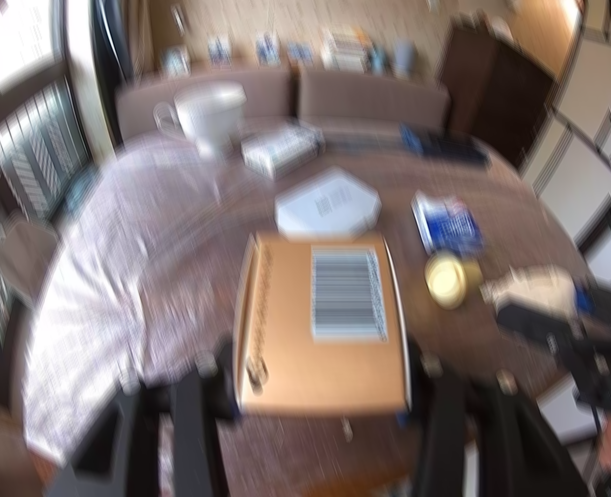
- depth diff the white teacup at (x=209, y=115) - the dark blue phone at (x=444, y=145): -11 centimeters
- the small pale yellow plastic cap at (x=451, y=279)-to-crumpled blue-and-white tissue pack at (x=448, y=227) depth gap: 4 centimeters
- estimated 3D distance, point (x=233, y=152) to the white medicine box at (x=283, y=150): 7 centimeters
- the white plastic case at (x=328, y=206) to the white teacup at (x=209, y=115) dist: 17 centimeters
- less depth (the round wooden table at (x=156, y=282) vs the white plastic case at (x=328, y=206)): the round wooden table
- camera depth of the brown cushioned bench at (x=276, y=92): 116 centimeters
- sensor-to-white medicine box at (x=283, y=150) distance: 29 centimeters
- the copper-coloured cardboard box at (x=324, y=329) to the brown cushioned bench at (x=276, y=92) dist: 137 centimeters
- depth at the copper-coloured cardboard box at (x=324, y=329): 7 centimeters
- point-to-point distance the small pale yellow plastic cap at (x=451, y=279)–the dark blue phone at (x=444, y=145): 28 centimeters
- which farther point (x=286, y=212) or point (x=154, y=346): point (x=286, y=212)
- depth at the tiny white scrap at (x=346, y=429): 13 centimeters
